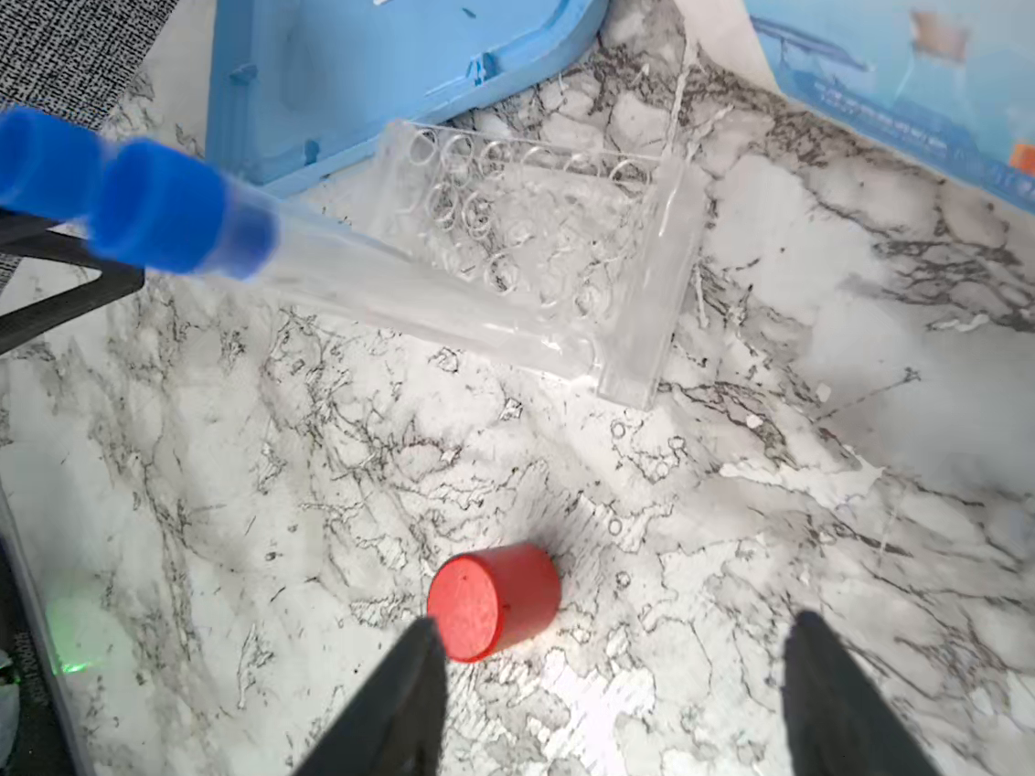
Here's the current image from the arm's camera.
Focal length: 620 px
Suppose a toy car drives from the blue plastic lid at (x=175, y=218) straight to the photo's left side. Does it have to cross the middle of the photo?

no

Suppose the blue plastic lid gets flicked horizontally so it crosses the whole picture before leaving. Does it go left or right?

right

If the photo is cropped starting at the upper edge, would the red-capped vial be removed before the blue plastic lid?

no

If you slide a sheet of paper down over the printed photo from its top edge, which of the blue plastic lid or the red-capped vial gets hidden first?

the blue plastic lid

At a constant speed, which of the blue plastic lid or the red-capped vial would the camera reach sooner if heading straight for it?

the blue plastic lid

